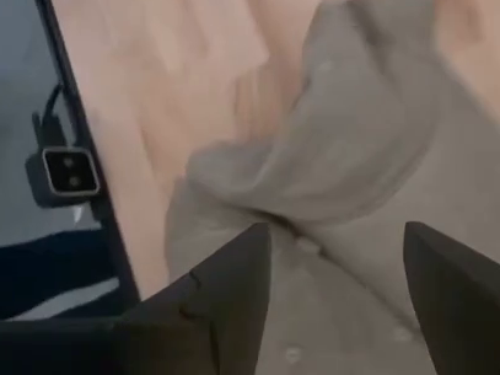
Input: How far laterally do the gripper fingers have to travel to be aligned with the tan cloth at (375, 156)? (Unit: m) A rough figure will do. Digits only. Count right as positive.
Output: 0.03
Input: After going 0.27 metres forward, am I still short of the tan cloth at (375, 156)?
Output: No
